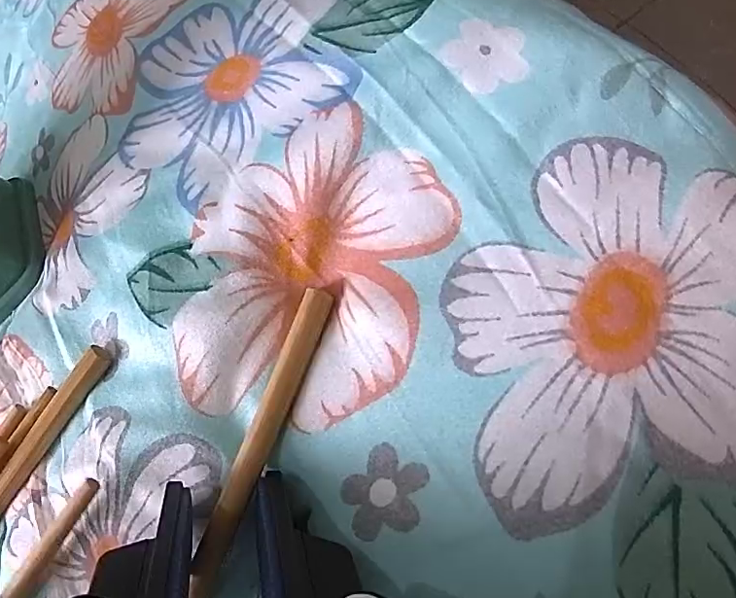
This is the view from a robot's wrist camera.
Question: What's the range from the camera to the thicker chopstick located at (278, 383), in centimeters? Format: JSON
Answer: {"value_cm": 11.7}

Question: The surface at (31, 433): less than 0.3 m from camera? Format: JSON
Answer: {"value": true}

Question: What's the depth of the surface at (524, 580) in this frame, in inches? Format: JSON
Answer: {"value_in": 3.5}

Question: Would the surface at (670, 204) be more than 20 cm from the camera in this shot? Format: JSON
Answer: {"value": false}

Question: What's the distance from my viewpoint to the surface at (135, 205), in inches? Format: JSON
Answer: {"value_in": 6.1}

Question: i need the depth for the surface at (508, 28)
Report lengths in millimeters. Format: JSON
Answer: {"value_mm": 122}

